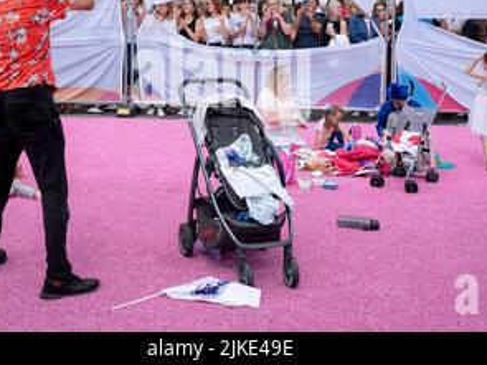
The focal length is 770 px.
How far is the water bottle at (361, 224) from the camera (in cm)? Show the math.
Edges: (336, 220), (380, 225)
True size: about 38.9 cm
Size in the image = sqrt((380 - 336)^2 + (225 - 220)^2) = 44 px
Depth = focal length * true size / size in the image = 770 * 38.9 / 44 = 680.8 cm
